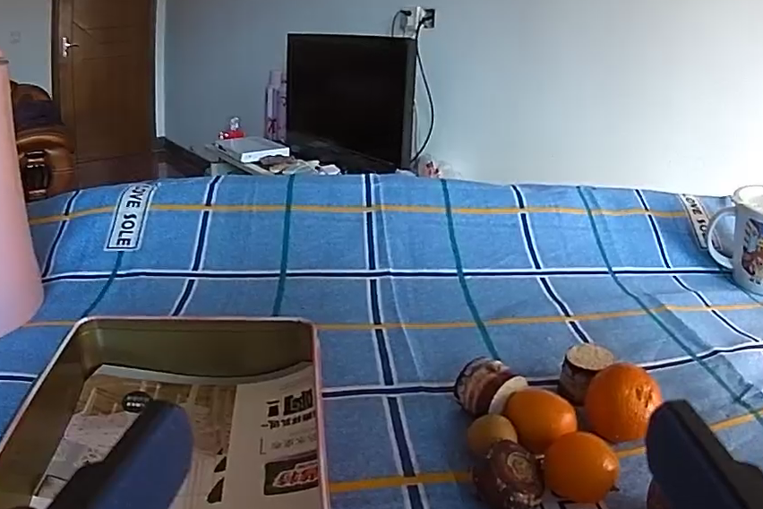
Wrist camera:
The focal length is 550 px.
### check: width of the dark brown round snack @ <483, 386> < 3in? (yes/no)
Yes

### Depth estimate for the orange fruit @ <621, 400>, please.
11.2in

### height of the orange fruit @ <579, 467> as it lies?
1.1in

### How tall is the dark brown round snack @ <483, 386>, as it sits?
1.2in

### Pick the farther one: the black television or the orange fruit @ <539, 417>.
The black television

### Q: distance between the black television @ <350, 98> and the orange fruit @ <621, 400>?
70.6in

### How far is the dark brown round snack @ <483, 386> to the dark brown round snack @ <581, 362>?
2.8in

